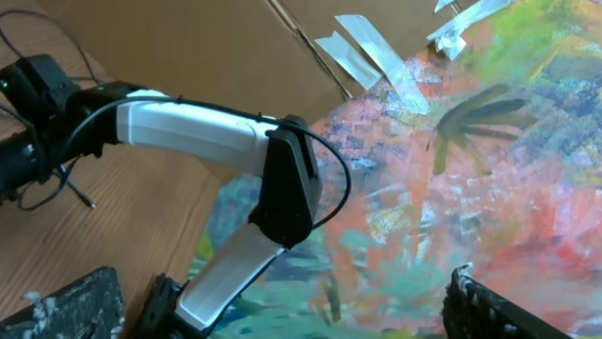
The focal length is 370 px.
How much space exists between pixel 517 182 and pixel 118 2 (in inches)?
44.45

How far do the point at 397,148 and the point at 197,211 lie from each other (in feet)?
1.797

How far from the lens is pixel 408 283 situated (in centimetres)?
126.3

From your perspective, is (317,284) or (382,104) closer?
(382,104)

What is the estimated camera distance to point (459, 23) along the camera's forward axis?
0.837m

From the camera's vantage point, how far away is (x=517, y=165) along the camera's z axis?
1.019 meters

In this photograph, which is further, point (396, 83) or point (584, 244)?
point (584, 244)

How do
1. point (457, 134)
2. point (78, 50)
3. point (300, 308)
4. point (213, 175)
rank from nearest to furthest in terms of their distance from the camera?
point (78, 50) < point (457, 134) < point (213, 175) < point (300, 308)

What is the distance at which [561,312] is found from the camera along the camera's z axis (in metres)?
1.280

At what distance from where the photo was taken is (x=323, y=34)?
33.70 inches

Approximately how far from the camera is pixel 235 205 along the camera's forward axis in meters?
1.133

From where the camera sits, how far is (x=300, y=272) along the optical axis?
49.67 inches

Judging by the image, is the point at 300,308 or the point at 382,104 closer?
the point at 382,104

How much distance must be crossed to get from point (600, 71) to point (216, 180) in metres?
0.995

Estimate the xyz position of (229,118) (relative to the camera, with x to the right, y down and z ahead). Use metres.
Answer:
(-0.078, -0.056, 0.401)

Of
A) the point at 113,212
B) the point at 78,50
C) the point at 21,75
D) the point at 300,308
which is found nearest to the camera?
the point at 21,75

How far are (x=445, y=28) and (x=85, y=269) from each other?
873mm

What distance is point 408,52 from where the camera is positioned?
2.862ft

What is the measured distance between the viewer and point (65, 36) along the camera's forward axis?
2.808 feet

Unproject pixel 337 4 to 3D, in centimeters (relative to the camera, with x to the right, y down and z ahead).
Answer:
(8.0, -37.0, 82.1)

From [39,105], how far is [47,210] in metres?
0.258

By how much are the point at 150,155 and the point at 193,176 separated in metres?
0.137

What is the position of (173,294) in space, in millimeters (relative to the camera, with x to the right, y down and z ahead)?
(-238, 233, 690)
